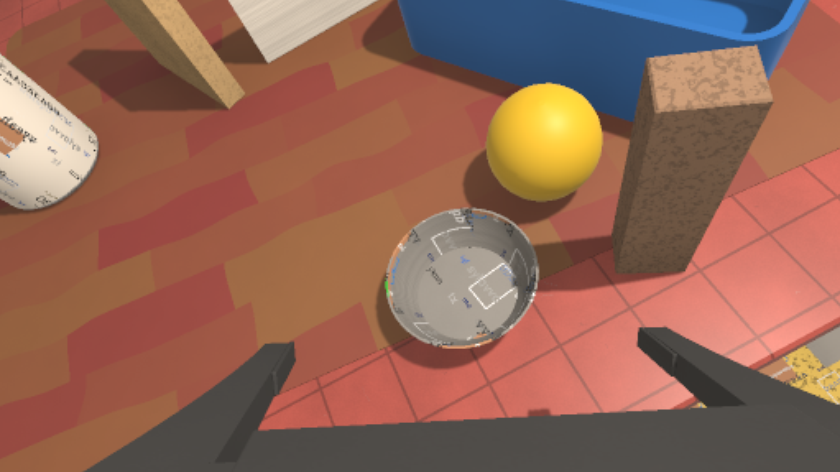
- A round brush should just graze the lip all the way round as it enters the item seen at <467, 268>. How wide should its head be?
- about 7.0 centimetres
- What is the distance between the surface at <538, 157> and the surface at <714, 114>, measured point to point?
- about 8.9 centimetres
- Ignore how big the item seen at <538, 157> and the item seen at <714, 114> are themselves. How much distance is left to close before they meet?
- about 2.1 centimetres
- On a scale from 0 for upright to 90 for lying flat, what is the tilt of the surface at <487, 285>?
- about 90 degrees
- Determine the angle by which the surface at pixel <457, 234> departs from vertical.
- about 28 degrees
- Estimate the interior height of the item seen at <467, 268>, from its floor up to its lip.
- about 2.1 centimetres
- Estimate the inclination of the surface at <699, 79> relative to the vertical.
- about 90 degrees
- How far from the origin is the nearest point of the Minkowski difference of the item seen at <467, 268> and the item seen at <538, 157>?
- about 1.5 centimetres
